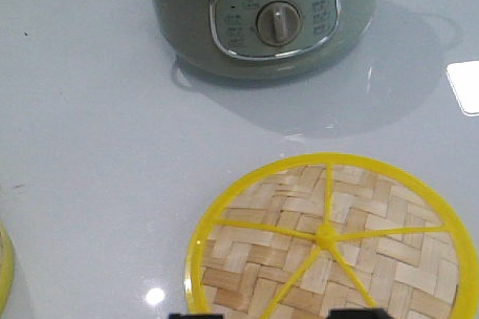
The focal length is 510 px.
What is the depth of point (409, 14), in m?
0.609
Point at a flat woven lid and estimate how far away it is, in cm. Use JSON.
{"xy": [334, 270], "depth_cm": 37.2}
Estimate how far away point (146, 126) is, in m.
0.530
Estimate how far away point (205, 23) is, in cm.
48.5
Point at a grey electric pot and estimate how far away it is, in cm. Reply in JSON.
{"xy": [266, 17], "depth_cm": 46.6}
